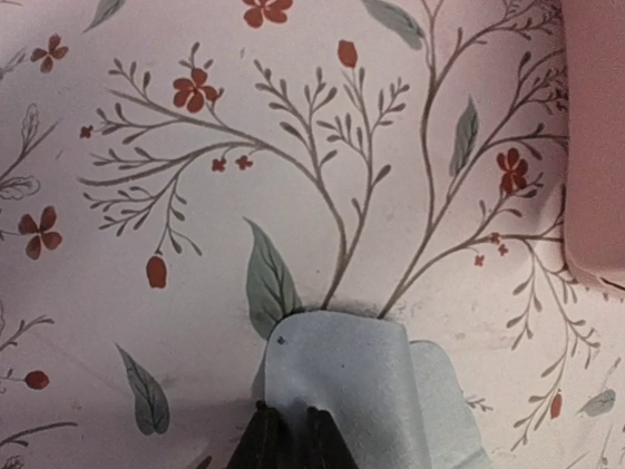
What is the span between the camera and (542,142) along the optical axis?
120 millimetres

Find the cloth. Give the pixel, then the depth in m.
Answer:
[353, 389], 0.096 m

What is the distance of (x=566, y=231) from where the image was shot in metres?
0.10

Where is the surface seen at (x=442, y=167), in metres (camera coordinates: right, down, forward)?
(0.040, -0.020, 0.110)

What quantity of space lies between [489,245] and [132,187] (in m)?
0.11

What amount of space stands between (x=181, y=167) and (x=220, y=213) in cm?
1.6

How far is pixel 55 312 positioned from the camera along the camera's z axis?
0.277 feet

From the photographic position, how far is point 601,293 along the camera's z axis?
124mm

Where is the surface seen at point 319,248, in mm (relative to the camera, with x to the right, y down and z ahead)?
(2, 4, 100)

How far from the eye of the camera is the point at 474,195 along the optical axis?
0.11 m

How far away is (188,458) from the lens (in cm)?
9.0

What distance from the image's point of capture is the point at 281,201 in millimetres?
99

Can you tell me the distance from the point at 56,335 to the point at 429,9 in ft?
0.51

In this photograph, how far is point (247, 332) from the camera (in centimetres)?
9.5

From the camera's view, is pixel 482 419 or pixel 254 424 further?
pixel 482 419

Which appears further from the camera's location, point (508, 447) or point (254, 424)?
point (508, 447)

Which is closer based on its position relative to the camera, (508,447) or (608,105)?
(608,105)

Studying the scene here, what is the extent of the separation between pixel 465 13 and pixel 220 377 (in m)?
0.15
